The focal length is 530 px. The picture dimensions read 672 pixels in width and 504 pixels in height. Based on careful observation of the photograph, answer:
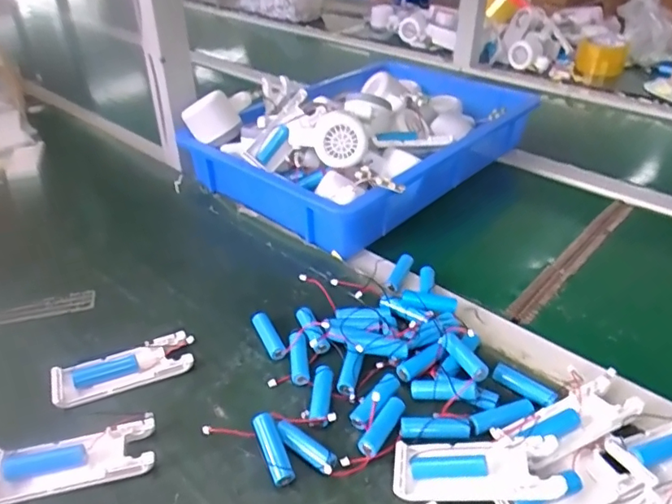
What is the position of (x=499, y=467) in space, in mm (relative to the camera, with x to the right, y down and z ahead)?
(108, 142, 350)

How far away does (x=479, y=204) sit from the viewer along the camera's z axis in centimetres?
73.2

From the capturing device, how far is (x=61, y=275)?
0.548 m

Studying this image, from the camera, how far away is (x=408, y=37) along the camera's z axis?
4.096 feet

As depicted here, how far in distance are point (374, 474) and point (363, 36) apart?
4.046ft

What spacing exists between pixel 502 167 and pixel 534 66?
46.3 cm

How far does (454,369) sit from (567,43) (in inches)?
38.34

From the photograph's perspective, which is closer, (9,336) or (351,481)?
(351,481)

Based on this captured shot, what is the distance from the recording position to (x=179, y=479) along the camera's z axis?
0.361 meters

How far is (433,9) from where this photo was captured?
128.6cm

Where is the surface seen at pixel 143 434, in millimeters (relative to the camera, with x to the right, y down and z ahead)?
(-140, 132, 386)

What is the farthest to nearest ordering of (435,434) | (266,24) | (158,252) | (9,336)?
(266,24), (158,252), (9,336), (435,434)

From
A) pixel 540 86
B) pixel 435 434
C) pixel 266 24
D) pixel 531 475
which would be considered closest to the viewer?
pixel 531 475

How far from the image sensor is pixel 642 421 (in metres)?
0.384

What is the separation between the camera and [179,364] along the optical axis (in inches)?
17.16

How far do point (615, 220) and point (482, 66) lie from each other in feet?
1.983

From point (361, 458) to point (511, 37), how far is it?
1025mm

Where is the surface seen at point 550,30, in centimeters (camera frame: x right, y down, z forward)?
(46.0, -47.5, 114.1)

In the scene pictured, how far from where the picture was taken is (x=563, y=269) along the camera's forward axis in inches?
21.96

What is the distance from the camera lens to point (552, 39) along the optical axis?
112.6 cm

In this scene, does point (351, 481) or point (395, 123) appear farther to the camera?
point (395, 123)

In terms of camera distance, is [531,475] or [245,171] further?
[245,171]

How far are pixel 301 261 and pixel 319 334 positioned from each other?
11.9 cm
